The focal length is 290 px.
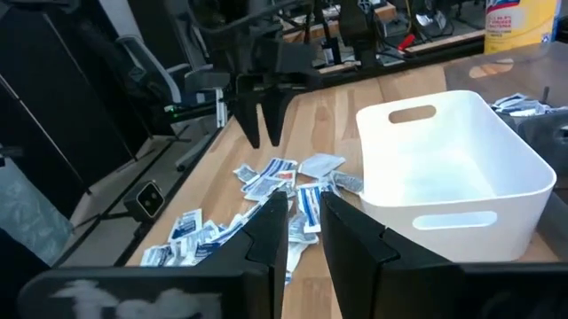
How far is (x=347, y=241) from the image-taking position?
0.262 feet

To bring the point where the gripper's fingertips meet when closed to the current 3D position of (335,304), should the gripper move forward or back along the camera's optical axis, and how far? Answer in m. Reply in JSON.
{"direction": "forward", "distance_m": 0.149}

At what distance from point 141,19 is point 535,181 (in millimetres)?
3770

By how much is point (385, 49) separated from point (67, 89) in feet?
9.665

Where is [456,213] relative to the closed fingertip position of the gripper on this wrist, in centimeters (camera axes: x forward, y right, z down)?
(11.9, 12.7, 2.5)

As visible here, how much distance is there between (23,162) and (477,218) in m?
2.950

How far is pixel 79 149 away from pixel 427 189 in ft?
10.404

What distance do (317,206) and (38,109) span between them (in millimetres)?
2977

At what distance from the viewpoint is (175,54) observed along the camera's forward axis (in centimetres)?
328.6

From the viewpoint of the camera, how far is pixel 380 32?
66.8 cm

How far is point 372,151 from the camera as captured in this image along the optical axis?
395 millimetres

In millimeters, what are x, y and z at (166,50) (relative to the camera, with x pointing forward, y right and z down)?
(3281, -1330, -1233)

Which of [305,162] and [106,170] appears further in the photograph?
[106,170]

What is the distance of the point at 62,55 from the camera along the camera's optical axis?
2.619 meters

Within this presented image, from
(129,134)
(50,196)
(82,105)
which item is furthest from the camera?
(129,134)

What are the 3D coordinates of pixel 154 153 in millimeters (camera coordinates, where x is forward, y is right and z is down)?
(3208, -1426, -58)

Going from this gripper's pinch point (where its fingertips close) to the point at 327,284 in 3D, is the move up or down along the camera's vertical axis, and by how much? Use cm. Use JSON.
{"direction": "down", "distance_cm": 10.2}

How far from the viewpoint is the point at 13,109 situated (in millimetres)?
2252

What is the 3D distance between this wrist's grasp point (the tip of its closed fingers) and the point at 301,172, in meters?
0.331

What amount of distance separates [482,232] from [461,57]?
582 mm

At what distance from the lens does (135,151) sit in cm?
327.6

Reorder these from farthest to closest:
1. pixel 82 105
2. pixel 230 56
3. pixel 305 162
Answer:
1. pixel 82 105
2. pixel 305 162
3. pixel 230 56

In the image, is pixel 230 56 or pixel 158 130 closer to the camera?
pixel 230 56

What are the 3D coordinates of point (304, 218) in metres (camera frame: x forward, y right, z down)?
(0.335, 0.025, 0.069)

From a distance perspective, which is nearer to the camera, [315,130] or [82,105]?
[315,130]

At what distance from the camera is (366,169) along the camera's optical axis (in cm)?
31.6

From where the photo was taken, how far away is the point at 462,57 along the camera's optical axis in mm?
657
